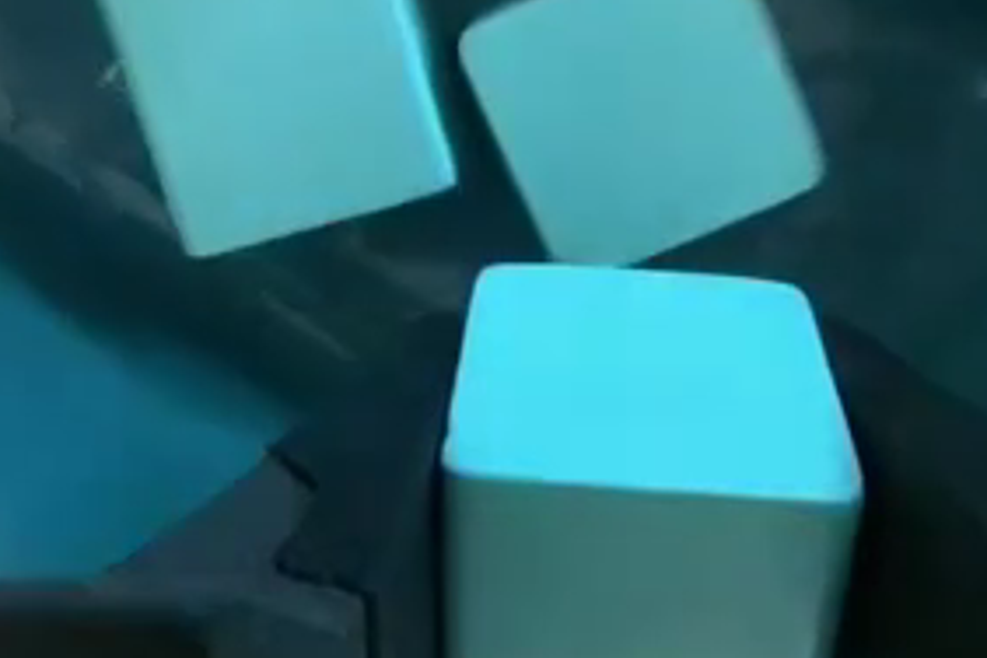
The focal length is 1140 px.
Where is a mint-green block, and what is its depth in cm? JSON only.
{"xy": [628, 68], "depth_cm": 11.2}
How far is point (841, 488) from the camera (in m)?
0.078
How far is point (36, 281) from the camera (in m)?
0.133
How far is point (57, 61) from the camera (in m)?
0.140
